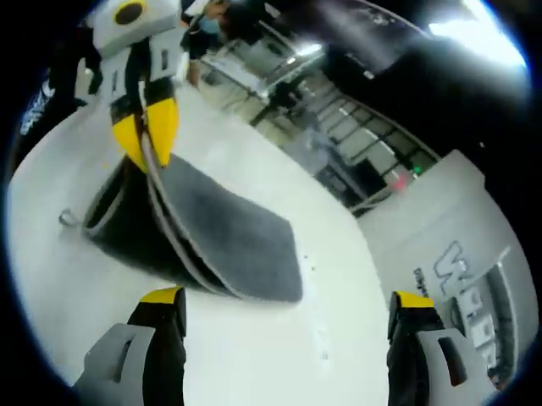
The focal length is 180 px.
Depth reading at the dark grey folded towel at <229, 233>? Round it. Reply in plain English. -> The dark grey folded towel at <229, 233> lies at roughly 25 centimetres from the camera.
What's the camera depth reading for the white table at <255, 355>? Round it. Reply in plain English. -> In this image, the depth of the white table at <255, 355> is roughly 18 centimetres.
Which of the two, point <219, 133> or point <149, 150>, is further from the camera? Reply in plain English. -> Measured from the camera, the farther of point <219, 133> and point <149, 150> is point <219, 133>.
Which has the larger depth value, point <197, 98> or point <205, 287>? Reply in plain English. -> For point <197, 98> versus point <205, 287>, the deeper object is point <197, 98>.
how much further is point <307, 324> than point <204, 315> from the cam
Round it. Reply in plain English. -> Relative to point <204, 315>, point <307, 324> is further back by 11 centimetres.
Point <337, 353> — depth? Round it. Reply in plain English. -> From where the picture was taken, point <337, 353> is about 28 centimetres away.
